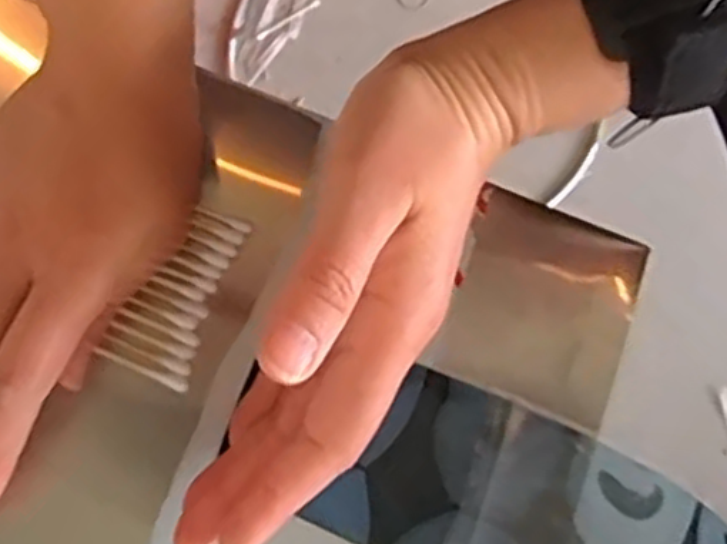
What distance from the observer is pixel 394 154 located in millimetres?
242

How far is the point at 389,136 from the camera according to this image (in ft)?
0.80

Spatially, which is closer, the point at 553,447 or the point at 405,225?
the point at 405,225

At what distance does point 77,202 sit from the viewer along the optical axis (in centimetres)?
26.9

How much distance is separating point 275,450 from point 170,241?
76mm

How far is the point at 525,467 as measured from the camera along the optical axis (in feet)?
1.03

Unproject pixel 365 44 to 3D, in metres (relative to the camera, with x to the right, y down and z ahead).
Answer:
(0.002, -0.211, 0.834)

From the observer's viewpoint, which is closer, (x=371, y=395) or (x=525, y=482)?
(x=371, y=395)

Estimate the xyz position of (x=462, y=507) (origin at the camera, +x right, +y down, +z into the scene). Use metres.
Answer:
(0.030, 0.074, 0.309)

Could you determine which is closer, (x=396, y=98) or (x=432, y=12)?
(x=396, y=98)

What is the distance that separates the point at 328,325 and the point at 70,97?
0.12m

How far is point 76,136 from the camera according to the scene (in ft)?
0.90

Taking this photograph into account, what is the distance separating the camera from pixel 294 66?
2.689ft

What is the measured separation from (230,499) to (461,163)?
116 mm

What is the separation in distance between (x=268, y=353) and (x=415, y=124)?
2.95 inches

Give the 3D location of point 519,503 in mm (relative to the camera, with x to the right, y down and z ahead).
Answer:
(48, 73, 313)

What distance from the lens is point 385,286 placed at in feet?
0.82

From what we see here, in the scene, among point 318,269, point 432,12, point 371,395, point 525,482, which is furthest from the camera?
point 432,12

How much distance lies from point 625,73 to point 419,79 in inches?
2.27

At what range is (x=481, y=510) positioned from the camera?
0.31 metres

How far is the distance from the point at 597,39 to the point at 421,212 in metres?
0.07

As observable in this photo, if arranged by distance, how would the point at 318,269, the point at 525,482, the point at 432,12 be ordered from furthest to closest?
the point at 432,12 > the point at 525,482 > the point at 318,269

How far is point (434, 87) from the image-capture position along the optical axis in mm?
260
